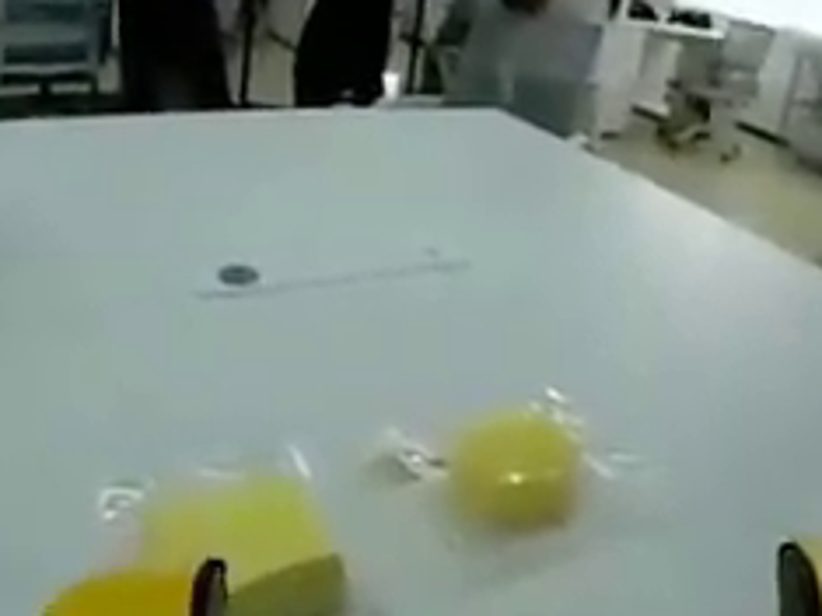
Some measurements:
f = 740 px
Q1. To place the square block @ column 246, row 537 at the horizontal centre of the image, should we move it left or right?
A1. right

Q2. If the round block @ column 515, row 467 were picked up and set down at the square block @ column 246, row 537, which way would it have moved across the image: left or right?
A2. left

Q3. Compared with 14 cm, is the round block @ column 515, row 467 wider?
A3. no

